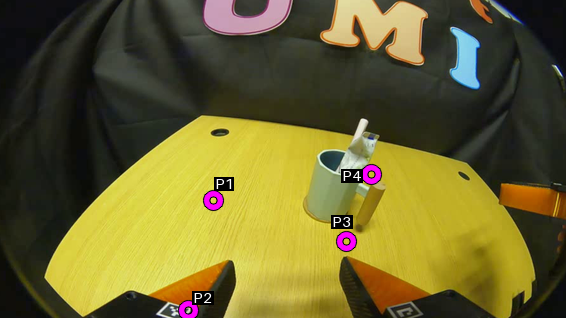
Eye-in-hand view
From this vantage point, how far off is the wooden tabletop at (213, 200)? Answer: 33.4 cm
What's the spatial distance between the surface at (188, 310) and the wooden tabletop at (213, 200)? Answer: 28.5 cm
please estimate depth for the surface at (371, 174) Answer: 46.3 cm
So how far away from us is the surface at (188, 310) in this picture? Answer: 6.0 cm
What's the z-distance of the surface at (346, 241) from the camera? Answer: 27.8 cm
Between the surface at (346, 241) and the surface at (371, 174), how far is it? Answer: 24.3 cm
